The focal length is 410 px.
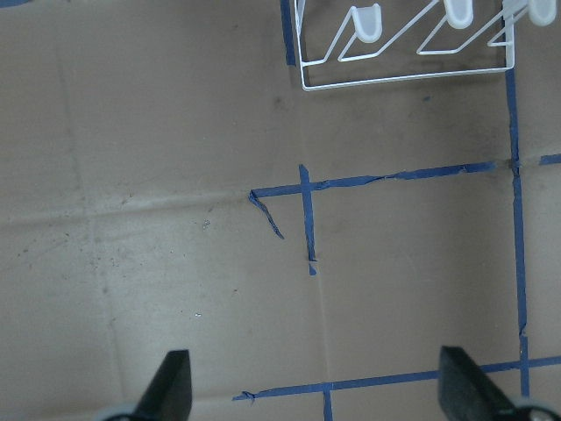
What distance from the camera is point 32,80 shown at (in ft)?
1.468

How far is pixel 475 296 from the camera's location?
0.477 m

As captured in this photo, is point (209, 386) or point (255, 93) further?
point (209, 386)

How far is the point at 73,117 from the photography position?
452 mm

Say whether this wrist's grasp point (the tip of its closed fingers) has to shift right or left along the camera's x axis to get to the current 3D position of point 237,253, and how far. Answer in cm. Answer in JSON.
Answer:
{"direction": "left", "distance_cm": 6.3}

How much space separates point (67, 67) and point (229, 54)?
17.8 cm

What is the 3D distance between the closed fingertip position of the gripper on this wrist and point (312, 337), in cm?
33.5

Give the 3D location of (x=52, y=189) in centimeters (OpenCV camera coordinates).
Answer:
(-26.1, -2.3, 46.1)

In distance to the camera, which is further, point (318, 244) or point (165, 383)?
point (318, 244)

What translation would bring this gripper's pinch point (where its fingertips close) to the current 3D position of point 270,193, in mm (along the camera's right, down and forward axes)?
(-25, -77, 303)

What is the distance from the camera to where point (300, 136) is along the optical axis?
456mm

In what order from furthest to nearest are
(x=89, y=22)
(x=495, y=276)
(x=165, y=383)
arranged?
1. (x=495, y=276)
2. (x=89, y=22)
3. (x=165, y=383)

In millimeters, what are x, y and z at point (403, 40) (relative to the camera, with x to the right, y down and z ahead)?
(132, -184, 443)

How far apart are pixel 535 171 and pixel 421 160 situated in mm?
131

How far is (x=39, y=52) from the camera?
1.457ft

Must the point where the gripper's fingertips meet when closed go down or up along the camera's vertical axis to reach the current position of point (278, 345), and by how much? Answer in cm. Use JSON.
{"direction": "down", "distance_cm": 10.1}

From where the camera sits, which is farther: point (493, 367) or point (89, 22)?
point (493, 367)

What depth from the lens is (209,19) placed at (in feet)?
1.448

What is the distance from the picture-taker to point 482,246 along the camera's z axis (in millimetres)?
470

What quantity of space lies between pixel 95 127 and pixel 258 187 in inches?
7.59

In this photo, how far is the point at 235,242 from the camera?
46.9cm

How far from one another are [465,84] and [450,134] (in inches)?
2.23

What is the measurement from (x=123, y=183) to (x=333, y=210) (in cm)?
24.0

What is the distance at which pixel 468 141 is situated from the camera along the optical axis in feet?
1.499

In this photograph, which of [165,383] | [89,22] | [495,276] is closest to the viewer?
[165,383]

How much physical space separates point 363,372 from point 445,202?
0.730ft

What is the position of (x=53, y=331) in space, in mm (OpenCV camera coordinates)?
(-271, 143, 480)
